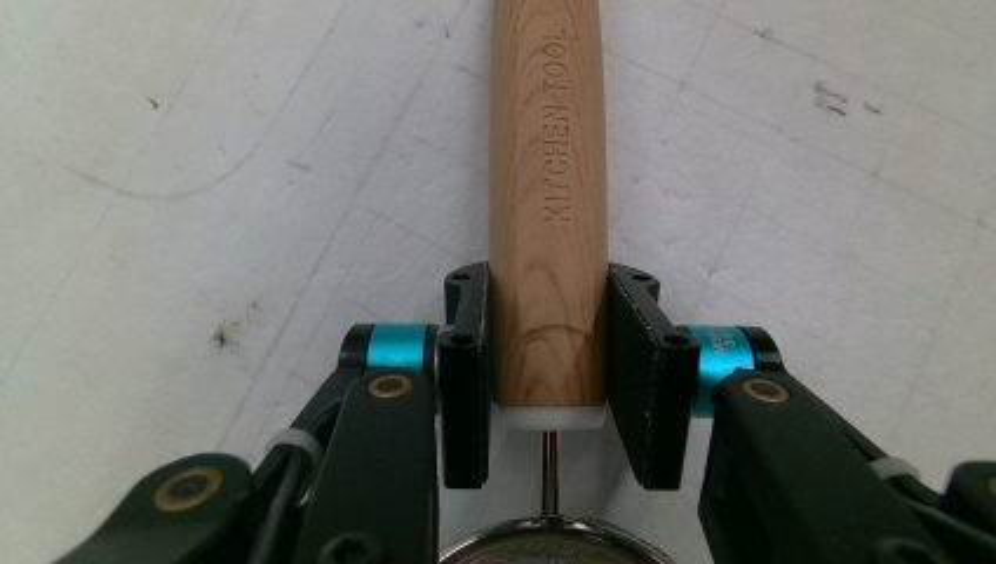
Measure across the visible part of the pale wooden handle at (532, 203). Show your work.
Physical size ≈ 2.0 cm
Edge pixels: (492, 203), (604, 203)
Apparent size = 604 − 492 = 112 px
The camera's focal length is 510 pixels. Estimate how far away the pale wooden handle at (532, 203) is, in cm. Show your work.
Depth = focal length × physical size / apparent size = 510 × 2.0 / 112 = 9.1 cm
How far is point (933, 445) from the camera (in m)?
0.108
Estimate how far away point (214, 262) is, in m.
0.116
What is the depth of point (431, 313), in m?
0.114
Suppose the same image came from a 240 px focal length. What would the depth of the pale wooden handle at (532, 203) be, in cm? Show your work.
Depth = focal length × physical size / apparent size = 240 × 2.0 / 112 = 4.3 cm
